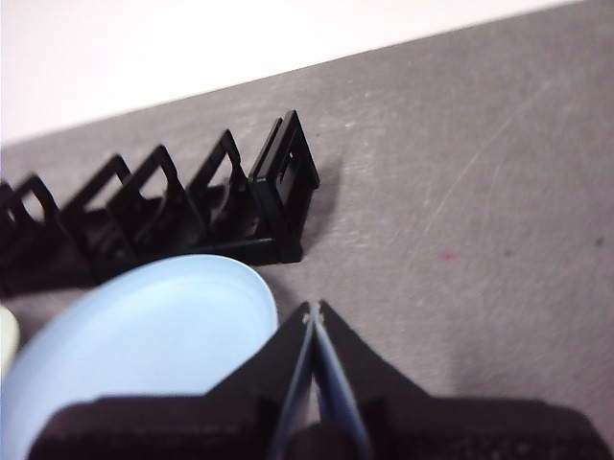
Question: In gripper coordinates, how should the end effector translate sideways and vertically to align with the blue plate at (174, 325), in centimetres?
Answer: 10.7 centimetres to the left / 11.5 centimetres down

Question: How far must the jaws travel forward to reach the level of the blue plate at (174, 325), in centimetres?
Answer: around 17.6 centimetres

